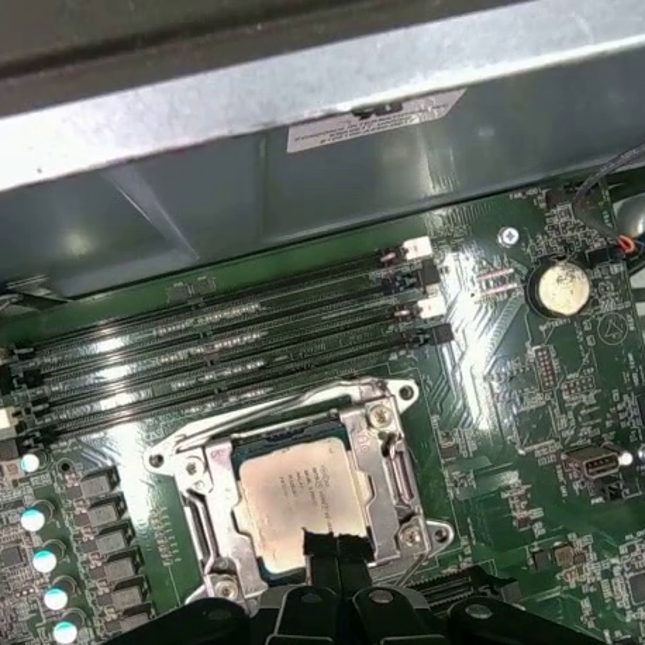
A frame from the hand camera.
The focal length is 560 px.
true distance the coin battery at (558, 290) to the cpu at (300, 499) (inches): 4.8
camera-to-cpu at (300, 499) distance (inches): 7.9
the coin battery at (558, 290) camera depth (inches): 8.2
the coin battery at (558, 290) est. width (inches): 0.9
